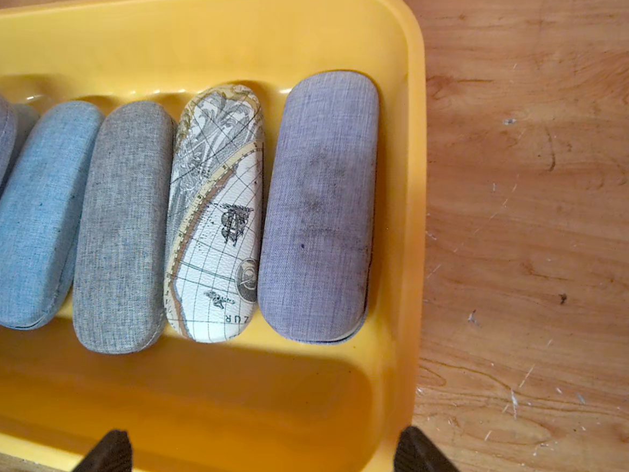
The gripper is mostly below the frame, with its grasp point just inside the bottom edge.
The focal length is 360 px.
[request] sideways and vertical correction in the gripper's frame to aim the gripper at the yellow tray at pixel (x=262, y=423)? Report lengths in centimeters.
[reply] left 0.3; down 9.3
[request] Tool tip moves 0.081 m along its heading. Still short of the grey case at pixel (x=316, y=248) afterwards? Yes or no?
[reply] yes
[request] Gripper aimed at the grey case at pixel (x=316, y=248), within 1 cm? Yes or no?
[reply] no
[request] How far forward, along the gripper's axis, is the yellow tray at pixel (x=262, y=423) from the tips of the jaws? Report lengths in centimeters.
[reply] 8.2
